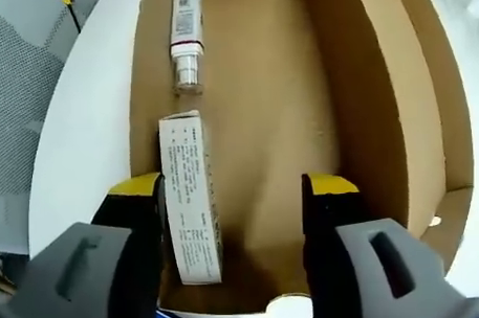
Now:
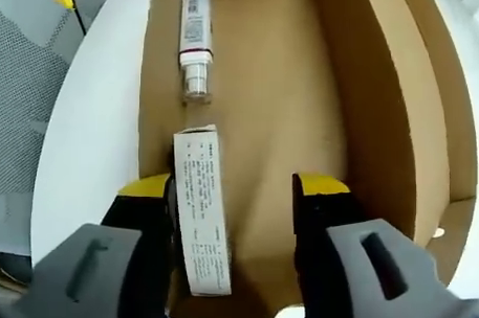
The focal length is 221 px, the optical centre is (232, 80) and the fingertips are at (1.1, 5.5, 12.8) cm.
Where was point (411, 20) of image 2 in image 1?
[402, 11]
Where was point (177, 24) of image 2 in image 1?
[168, 18]
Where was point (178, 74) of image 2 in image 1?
[170, 66]
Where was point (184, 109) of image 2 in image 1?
[177, 100]
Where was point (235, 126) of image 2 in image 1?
[227, 117]
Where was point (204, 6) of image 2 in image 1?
[195, 0]
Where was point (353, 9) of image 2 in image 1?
[342, 1]
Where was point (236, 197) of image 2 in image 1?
[229, 187]
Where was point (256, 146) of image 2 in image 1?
[248, 138]
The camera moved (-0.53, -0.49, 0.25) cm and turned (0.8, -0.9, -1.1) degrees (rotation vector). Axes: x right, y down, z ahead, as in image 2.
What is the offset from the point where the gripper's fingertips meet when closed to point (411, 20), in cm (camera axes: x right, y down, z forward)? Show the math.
In image 1: (402, 11)
Lens distortion: too large to triangulate
Depth by eye ≈ 19.1 cm
Right of the camera ≈ 21.1 cm
Down from the camera ≈ -7.1 cm
From the fingertips = (right, down, depth) - fingertips = (21.1, -7.1, 19.1) - (1.1, 5.5, 12.8) = (20.0, -12.6, 6.3) cm
If I closed now, would that point be between the fingertips? no
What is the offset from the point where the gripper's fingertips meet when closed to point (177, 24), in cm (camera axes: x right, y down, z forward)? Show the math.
In image 1: (168, 18)
Lens distortion: small
Without the rotation = (168, 18) rotated by (-0.8, 0.9, 1.1) degrees = (173, 20)
Disparity in x = 173 - 177 = -4 px, too small to triangulate
Depth by eye ≈ 19.2 cm
Right of the camera ≈ -5.0 cm
Down from the camera ≈ -5.1 cm
From the fingertips = (right, down, depth) - fingertips = (-5.0, -5.1, 19.2) - (1.1, 5.5, 12.8) = (-6.1, -10.6, 6.4) cm
If I closed now, would that point be between the fingertips? no
